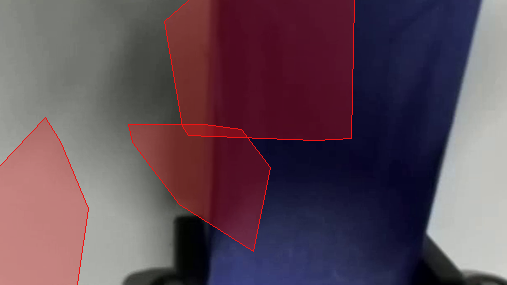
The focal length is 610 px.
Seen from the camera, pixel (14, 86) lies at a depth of 16.8 cm.
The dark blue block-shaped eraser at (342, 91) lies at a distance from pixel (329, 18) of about 1.5 cm.
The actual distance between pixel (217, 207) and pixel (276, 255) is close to 1.8 cm.
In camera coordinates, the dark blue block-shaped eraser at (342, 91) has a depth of 13.1 cm.
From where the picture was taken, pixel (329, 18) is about 12.6 cm away.
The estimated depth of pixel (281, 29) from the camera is 12.6 cm.
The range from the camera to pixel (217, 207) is 13.8 cm.
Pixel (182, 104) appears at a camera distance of 17.6 cm.
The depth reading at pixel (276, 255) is 14.2 cm.
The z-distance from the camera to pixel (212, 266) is 14.1 cm.
